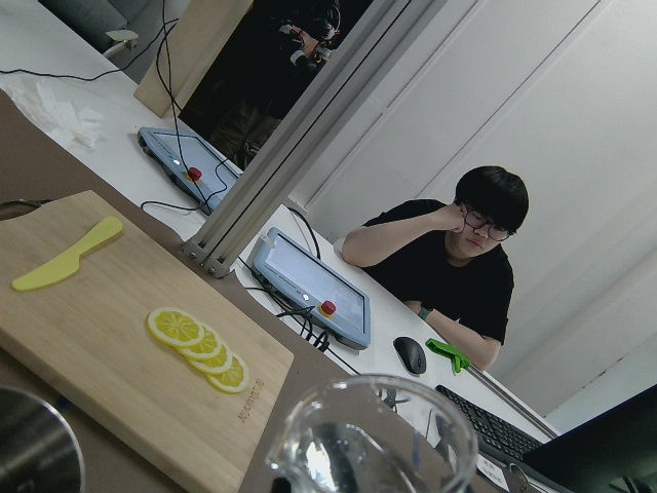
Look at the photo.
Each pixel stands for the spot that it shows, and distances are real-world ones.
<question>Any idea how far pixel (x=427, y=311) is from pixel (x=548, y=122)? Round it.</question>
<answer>Just about 144 cm.</answer>
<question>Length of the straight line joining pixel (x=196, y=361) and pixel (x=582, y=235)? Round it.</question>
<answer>250 cm or so.</answer>
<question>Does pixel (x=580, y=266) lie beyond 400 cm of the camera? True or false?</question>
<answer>false</answer>
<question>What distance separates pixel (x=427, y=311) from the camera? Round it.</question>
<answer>142 cm or so.</answer>
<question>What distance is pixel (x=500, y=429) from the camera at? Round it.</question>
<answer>About 113 cm.</answer>
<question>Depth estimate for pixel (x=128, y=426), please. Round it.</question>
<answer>Pixel (x=128, y=426) sits about 38 cm away.</answer>
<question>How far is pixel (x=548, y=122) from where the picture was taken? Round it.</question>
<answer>Looks like 233 cm.</answer>
